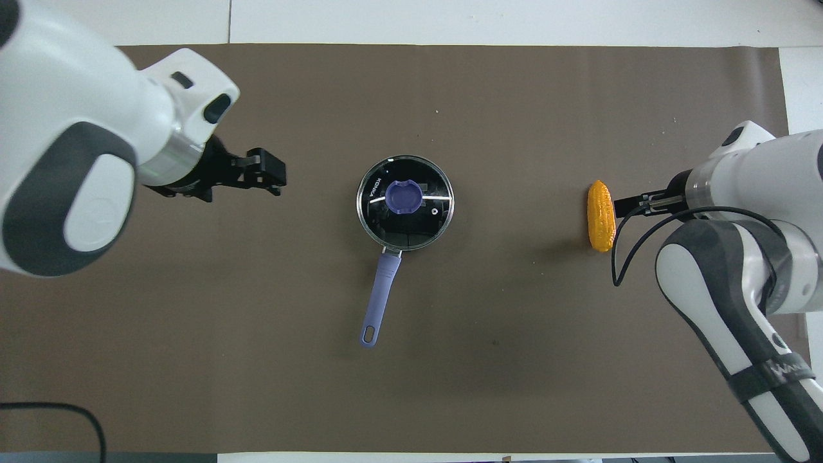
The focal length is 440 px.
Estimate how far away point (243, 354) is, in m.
0.831
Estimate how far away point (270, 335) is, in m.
0.839
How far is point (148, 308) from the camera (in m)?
0.839
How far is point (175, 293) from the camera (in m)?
0.840
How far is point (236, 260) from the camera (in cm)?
84.7
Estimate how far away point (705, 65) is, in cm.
88.9
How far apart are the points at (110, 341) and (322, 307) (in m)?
0.403
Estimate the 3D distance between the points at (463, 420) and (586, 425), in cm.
22.7
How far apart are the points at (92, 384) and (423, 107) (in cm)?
81.8
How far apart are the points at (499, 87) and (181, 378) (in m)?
0.829
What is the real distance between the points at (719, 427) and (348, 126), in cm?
90.3
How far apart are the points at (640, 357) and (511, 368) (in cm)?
24.6
